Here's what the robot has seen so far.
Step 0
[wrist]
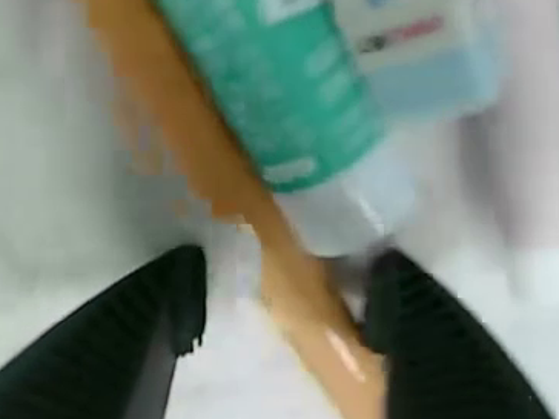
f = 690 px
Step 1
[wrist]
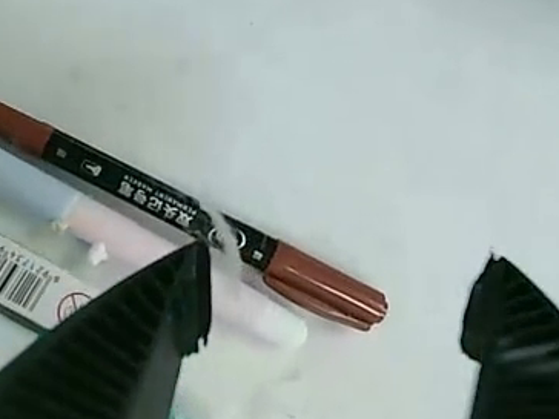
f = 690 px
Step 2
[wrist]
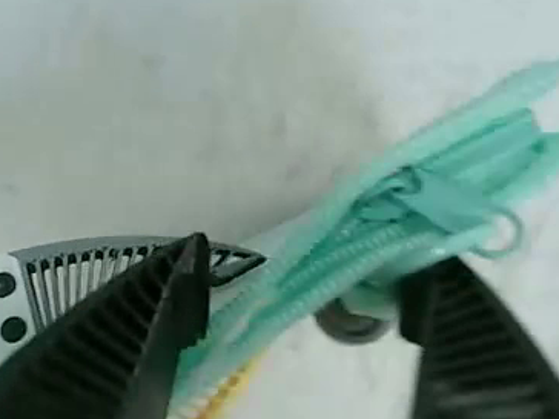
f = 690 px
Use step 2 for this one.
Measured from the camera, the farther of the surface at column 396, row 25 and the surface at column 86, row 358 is the surface at column 396, row 25.
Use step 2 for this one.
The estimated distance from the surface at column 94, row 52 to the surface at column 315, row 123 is 11.8 centimeters.
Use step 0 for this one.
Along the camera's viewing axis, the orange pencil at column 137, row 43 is 12.0 centimeters out.
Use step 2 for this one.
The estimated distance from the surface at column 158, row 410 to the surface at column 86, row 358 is 1.9 centimeters.
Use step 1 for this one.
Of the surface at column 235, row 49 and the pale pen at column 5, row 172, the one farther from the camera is the surface at column 235, row 49.
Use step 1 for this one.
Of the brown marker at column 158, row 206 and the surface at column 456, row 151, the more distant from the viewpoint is the surface at column 456, row 151.
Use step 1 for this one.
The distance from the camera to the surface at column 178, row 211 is 22.7 centimeters.
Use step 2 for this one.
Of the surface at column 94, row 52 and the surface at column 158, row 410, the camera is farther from the surface at column 94, row 52.
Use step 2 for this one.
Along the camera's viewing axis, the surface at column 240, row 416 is 31.3 centimeters out.
